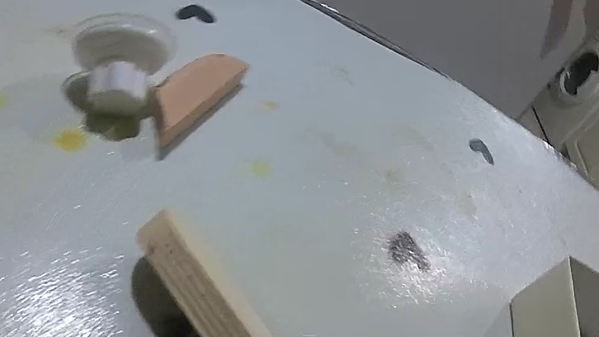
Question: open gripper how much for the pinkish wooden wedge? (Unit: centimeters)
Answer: approx. 3.2 centimeters

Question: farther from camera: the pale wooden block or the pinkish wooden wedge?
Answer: the pinkish wooden wedge

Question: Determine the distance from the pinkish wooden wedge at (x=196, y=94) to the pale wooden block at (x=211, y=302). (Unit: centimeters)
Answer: approx. 13.8 centimeters

